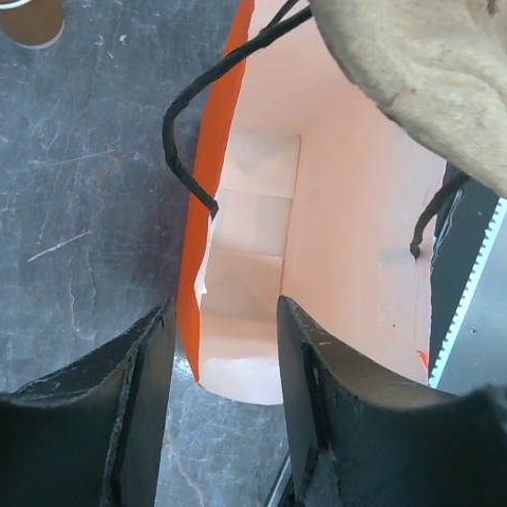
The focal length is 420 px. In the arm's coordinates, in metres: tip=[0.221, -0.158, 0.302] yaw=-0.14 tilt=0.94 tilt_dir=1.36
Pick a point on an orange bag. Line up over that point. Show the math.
Orange bag: at (277, 124)
Where the gripper would land: (205, 289)
Gap right in the image: about 0.076 m
Gap up in the image: about 0.172 m
Image right, in the arm's axes = (cos(yaw), sin(yaw)) = (cos(-0.14), sin(-0.14)) = (0.990, -0.140)
Image up, in the arm's axes = (-sin(yaw), cos(yaw)) = (0.140, 0.990)
Move = gap right * image right + gap up * image up = 0.076 * (0.990, -0.140) + 0.172 * (0.140, 0.990) = (0.099, 0.160) m
New position = tip + move = (0.221, -0.158) + (0.099, 0.160) = (0.320, 0.002) m
Distance to move = sqrt(0.099^2 + 0.160^2) = 0.188 m
Lined up to begin with (within 0.02 m)? 0.188 >= 0.02, so no
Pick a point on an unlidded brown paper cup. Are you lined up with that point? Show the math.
Unlidded brown paper cup: at (32, 21)
Where the gripper would land: (205, 289)
Gap right in the image: about -0.159 m
Gap up in the image: about 0.247 m
Image right, in the arm's axes = (cos(yaw), sin(yaw)) = (cos(-0.14), sin(-0.14)) = (0.990, -0.140)
Image up, in the arm's axes = (-sin(yaw), cos(yaw)) = (0.140, 0.990)
Move = gap right * image right + gap up * image up = -0.159 * (0.990, -0.140) + 0.247 * (0.140, 0.990) = (-0.123, 0.267) m
New position = tip + move = (0.221, -0.158) + (-0.123, 0.267) = (0.098, 0.109) m
Distance to move = sqrt((-0.123)^2 + 0.267^2) = 0.294 m
Lined up (within 0.02 m)? 0.294 >= 0.02, so no
